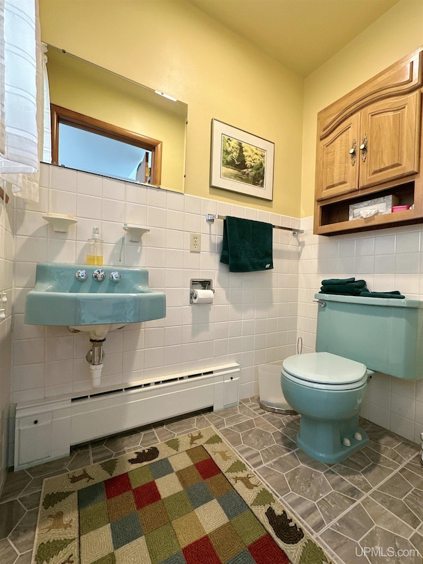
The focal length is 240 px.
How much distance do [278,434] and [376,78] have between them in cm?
202

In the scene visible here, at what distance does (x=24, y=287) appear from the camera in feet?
3.59

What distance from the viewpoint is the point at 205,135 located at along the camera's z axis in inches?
61.0

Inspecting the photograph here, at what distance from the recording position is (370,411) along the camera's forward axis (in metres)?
1.52

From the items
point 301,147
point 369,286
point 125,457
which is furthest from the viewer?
point 301,147

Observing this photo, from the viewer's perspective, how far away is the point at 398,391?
1397 millimetres

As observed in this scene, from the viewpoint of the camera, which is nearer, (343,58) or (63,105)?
(63,105)

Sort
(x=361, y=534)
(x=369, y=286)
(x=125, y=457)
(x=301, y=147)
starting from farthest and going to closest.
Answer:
(x=301, y=147) → (x=369, y=286) → (x=125, y=457) → (x=361, y=534)

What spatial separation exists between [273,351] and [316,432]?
0.72m

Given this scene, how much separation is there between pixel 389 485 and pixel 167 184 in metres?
1.79

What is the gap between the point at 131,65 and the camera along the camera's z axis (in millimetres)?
1314

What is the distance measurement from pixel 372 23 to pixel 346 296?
5.59ft

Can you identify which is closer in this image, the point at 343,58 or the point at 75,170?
the point at 75,170

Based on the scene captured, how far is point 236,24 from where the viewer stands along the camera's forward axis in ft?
5.15

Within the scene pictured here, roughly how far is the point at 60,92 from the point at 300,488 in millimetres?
2087

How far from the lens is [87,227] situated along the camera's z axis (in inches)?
48.3

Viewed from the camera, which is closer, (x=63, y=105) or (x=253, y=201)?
(x=63, y=105)

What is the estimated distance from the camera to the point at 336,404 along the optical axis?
1.05 m

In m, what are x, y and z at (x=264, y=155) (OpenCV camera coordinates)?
(0.39, -0.92, 1.77)

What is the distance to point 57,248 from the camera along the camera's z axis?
116 cm

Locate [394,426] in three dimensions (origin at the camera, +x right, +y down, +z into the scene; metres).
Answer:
(1.05, 0.83, 1.41)

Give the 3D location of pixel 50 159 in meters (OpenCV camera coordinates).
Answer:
(-0.75, -0.57, 1.14)

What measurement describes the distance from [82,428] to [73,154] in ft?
4.39
